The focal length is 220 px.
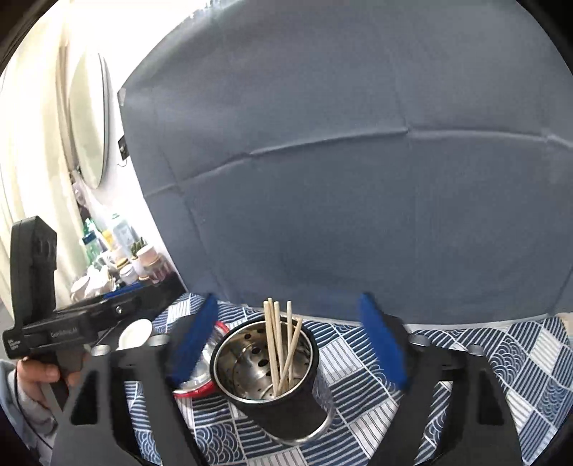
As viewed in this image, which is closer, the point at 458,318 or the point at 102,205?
the point at 458,318

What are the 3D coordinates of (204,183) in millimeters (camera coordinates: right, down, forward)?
(-142, -97, 358)

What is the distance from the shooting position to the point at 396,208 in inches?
9.56

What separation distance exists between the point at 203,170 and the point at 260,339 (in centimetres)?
28.0

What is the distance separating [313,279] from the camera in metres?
0.362

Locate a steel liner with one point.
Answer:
[286,390]

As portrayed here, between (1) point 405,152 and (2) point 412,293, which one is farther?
(2) point 412,293

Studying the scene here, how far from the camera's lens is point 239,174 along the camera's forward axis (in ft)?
1.040

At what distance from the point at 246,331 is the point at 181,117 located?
0.353 meters

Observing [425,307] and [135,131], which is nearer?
[425,307]

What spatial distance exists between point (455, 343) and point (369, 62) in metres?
0.420

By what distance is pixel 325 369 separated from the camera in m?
0.308

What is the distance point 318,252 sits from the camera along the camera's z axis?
1.079 ft

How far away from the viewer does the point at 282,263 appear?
0.374m

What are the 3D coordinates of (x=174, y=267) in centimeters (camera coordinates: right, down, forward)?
(-32.4, 8.2, 58.2)

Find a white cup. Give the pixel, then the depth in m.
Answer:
(134, 333), 0.374 m

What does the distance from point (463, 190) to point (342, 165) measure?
153 mm

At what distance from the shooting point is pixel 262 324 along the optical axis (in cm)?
22.8

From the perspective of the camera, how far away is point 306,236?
322mm
